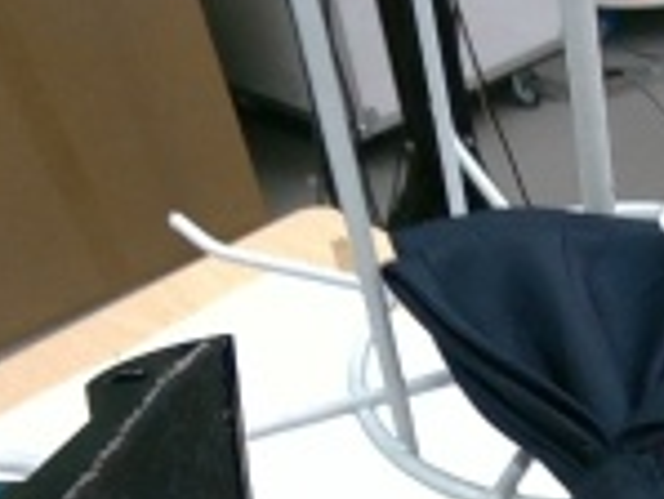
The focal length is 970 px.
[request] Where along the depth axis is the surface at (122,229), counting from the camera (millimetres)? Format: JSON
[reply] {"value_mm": 2134}
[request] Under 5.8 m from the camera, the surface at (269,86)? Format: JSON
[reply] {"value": true}
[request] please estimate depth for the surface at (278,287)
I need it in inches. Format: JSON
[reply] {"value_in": 25.7}
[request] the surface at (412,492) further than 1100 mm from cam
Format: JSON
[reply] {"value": false}
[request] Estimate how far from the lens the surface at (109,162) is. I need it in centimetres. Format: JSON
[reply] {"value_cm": 208.0}
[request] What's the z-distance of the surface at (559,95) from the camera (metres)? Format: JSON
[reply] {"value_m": 2.597}
